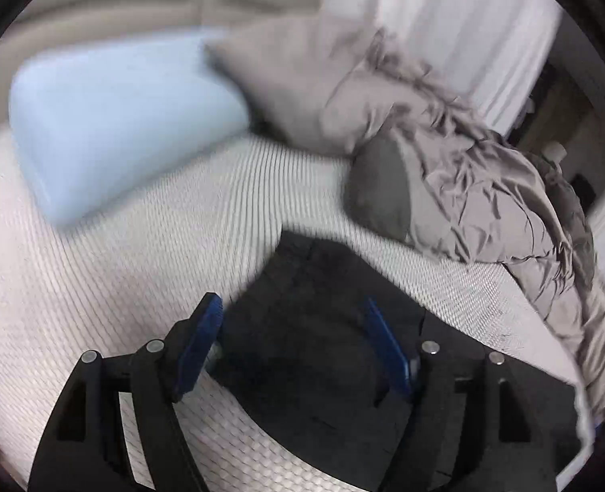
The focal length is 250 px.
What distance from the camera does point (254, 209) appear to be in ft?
1.06

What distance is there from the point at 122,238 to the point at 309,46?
449 mm

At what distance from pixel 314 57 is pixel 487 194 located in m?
0.47

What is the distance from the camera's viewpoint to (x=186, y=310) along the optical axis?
0.21 metres

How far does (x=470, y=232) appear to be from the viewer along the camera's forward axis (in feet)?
1.31

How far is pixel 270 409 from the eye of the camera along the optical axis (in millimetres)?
174

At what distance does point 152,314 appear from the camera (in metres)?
0.19

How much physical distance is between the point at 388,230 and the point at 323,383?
0.24 metres

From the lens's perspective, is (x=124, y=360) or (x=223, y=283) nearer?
(x=124, y=360)

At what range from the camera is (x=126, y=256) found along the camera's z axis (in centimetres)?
21.3

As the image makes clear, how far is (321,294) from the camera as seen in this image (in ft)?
0.85

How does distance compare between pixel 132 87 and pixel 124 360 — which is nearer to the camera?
pixel 124 360

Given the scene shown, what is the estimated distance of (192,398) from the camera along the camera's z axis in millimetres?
160

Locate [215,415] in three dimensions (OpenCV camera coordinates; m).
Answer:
(-0.068, 0.138, 0.157)

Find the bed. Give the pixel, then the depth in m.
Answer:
(140, 261), 0.218 m

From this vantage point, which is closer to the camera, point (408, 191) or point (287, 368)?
point (287, 368)

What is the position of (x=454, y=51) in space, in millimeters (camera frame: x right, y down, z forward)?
(906, -1104, 898)

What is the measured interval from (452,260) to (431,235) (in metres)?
0.09
